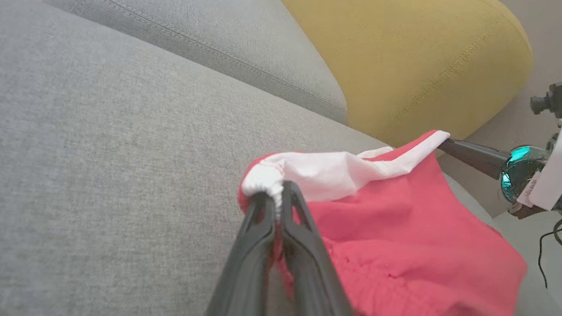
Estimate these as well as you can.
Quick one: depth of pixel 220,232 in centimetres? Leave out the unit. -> 13.5
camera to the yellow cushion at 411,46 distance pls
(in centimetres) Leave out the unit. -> 59.7
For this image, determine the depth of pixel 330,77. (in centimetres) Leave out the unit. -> 63.6
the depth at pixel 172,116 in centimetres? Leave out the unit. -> 17.7
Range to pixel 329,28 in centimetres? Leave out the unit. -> 80.6
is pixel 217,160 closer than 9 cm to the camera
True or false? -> False
